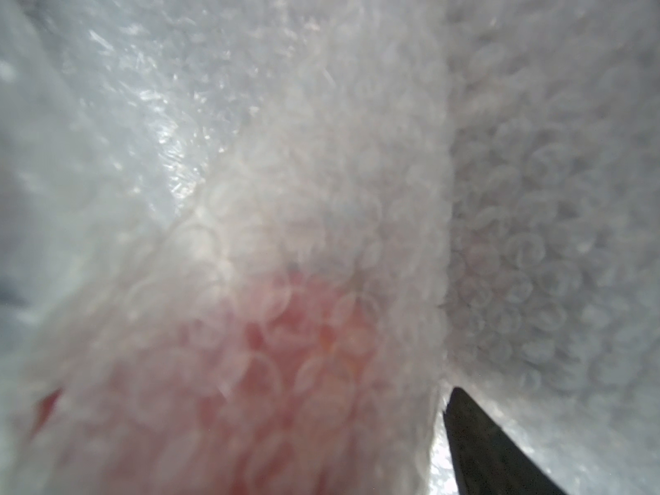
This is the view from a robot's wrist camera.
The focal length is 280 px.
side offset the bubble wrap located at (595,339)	7.5 centimetres right.
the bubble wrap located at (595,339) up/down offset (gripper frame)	2.8 centimetres up.
